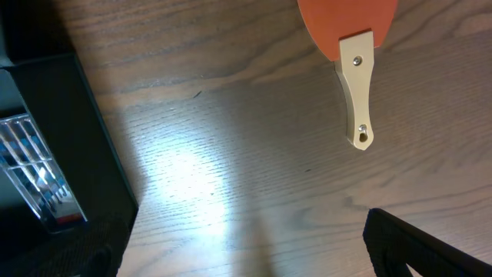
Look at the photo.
What do the fingertips have to move, sideways, up/down and forward/back, to reach the orange scraper?
Right by 9.5 centimetres, up by 7.2 centimetres, forward by 18.2 centimetres.

